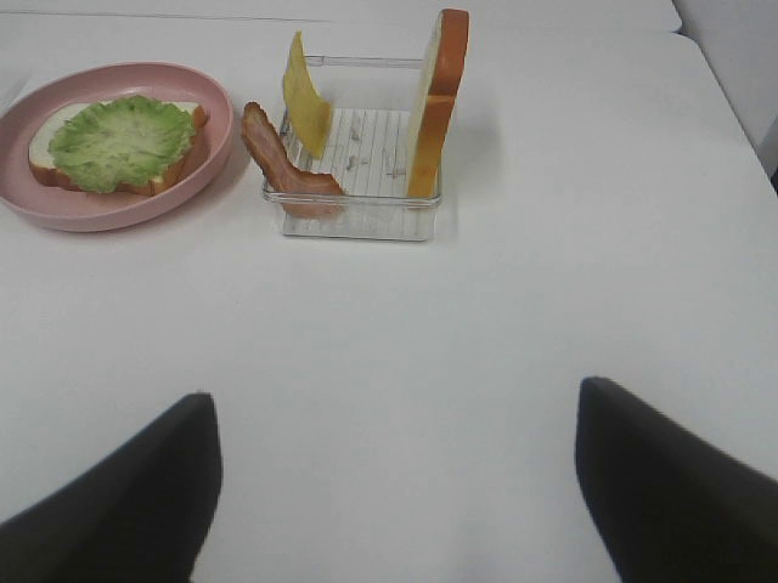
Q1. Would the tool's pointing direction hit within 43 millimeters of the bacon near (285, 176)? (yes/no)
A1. no

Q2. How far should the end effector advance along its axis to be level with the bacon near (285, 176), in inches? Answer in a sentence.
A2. In the gripper's forward direction, the gap from the tips to the bacon near (285, 176) measures 14 inches.

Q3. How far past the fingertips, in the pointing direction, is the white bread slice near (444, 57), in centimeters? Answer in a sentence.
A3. Along the gripper's pointing direction, the white bread slice near (444, 57) lies ahead of the fingertips by 33 centimeters.

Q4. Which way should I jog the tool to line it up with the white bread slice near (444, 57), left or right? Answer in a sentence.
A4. The white bread slice near (444, 57) lies to the gripper's right.

